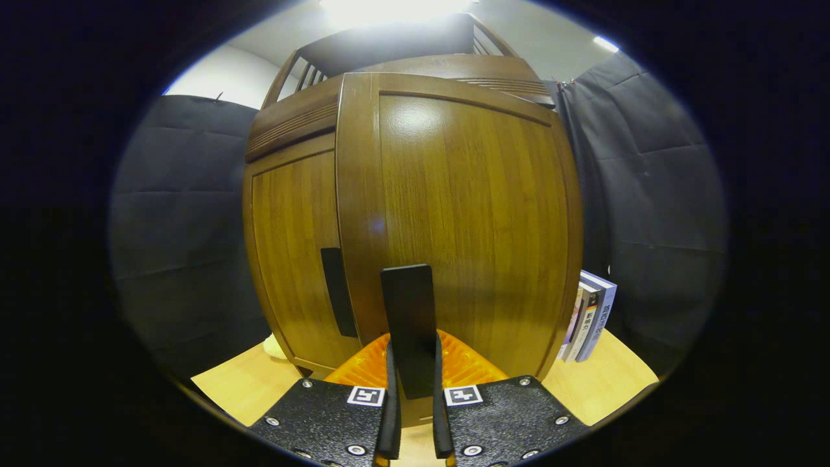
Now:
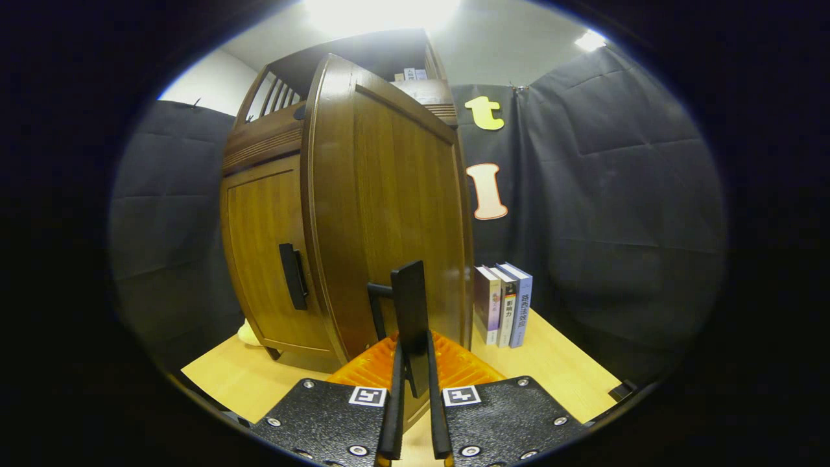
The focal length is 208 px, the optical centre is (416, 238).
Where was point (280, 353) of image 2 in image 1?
[314, 366]
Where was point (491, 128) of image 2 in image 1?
hidden
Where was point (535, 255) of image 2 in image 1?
[596, 260]
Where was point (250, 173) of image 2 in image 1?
[285, 157]
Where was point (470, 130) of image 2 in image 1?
hidden
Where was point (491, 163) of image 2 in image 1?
hidden
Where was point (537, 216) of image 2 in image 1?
[598, 218]
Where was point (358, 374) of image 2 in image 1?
on the gripper
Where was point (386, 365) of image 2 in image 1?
on the gripper
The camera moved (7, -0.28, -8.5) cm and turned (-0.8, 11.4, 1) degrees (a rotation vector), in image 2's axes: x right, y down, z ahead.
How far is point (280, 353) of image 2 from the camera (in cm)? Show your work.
Same point in image 1: (314, 366)
Lens distortion: too large to triangulate
Estimated depth ≈ 44.5 cm
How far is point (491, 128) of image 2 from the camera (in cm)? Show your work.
Same point in image 1: hidden, so can't triangulate
Estimated depth ≈ 99.2 cm
